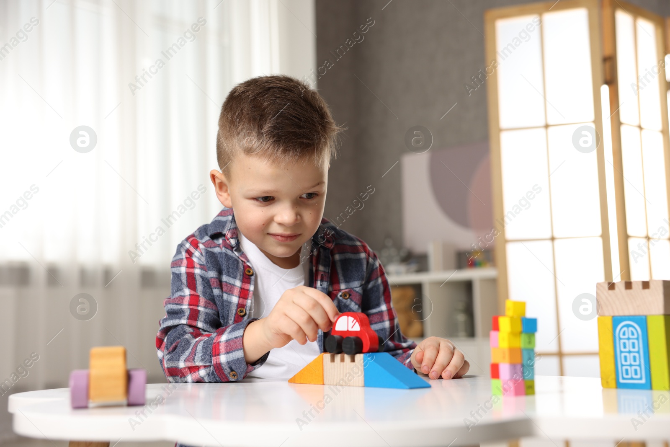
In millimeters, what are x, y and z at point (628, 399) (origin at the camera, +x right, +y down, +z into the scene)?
(272, 164, 560)

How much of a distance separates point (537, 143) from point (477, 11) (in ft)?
3.65

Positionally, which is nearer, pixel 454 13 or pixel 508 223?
pixel 508 223

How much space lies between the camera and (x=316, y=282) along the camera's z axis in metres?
1.14

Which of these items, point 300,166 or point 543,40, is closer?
point 300,166

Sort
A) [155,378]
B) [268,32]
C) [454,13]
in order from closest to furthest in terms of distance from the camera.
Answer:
[155,378]
[268,32]
[454,13]

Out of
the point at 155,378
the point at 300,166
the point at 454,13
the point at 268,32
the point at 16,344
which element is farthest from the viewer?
the point at 454,13

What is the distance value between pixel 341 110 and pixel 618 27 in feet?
5.87

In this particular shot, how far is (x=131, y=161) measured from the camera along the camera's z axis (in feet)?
8.48

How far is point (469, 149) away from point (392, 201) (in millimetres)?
649

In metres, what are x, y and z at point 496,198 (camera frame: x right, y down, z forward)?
(0.81, -0.12, 3.04)

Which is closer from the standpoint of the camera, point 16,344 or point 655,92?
point 16,344

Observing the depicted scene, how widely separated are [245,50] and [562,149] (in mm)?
1659

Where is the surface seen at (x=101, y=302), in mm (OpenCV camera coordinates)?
(-951, 320, 2451)

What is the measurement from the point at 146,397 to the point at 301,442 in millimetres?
280

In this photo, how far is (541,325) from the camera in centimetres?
296

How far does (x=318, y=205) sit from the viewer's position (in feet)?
3.34

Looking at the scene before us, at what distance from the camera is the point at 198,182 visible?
9.25 feet

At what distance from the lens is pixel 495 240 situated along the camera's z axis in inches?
119

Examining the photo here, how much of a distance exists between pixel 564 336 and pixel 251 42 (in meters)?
2.14

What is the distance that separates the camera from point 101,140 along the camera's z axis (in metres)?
2.49

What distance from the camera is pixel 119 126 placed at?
2.55 metres

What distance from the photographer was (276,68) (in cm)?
316
